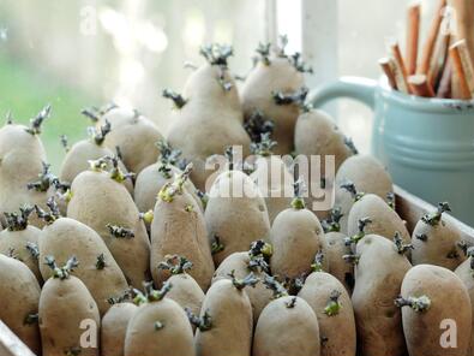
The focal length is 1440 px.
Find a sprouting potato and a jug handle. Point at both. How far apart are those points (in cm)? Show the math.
Sprouting potato: at (208, 114), depth ≈ 89.6 cm
Jug handle: at (346, 90), depth ≈ 98.2 cm
Gap in the image plane ≈ 9.3 cm
Depth gap = 98.2 - 89.6 = 8.6 cm
Total distance = √(gap in the image plane² + depth gap²) = √(9.3² + 8.6²) = 12.7 cm
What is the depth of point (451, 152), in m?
0.926
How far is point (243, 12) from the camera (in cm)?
102.8
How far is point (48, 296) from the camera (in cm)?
74.8
